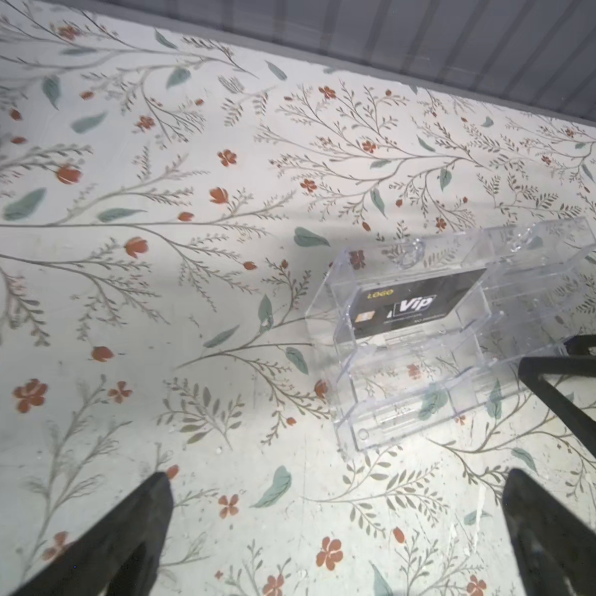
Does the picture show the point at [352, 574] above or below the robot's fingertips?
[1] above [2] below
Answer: [2]
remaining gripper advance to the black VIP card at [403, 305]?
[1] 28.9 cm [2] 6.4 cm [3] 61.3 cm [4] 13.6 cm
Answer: [4]
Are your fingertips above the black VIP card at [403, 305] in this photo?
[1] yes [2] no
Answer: [2]
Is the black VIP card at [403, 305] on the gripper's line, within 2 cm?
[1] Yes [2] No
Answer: [2]
